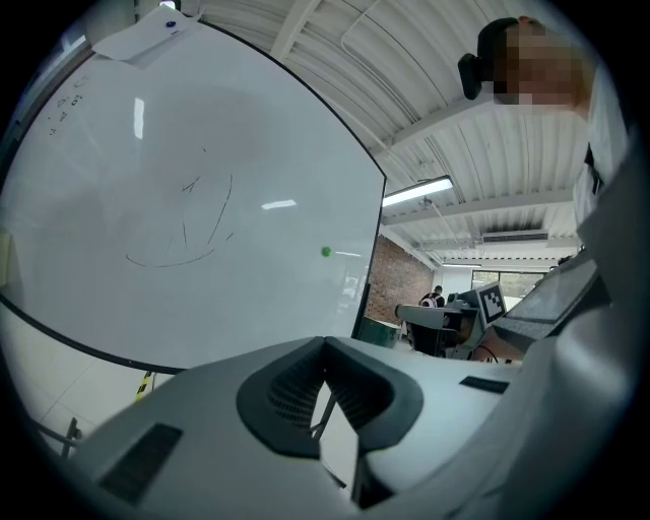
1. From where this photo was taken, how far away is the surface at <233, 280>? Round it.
About 12 in from the camera.
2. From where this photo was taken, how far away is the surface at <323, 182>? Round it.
About 19 in from the camera.
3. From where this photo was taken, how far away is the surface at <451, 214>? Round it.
About 92 in from the camera.
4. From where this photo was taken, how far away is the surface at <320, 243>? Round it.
About 19 in from the camera.
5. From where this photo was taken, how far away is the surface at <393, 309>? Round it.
About 150 in from the camera.
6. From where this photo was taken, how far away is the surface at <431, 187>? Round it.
About 67 in from the camera.
